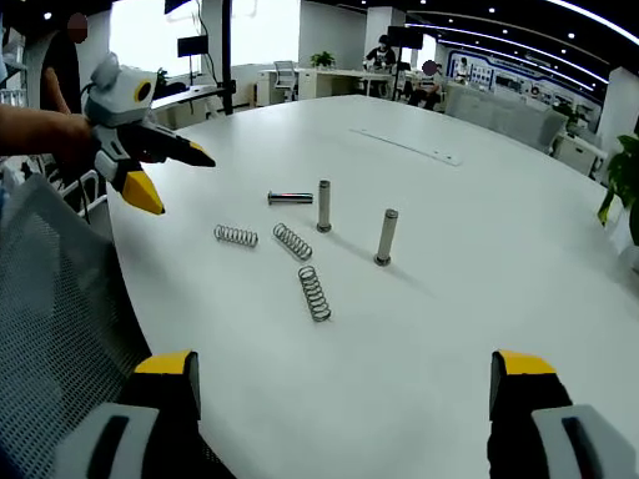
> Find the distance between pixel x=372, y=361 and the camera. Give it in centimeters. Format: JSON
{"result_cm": 17.5}
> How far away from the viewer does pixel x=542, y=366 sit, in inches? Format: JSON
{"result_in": 2.5}
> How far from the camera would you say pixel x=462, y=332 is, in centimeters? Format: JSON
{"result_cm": 18.8}
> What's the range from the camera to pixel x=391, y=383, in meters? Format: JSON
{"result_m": 0.160}
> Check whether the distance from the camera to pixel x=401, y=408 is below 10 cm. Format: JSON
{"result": false}
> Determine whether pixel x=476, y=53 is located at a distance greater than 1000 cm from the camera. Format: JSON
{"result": false}
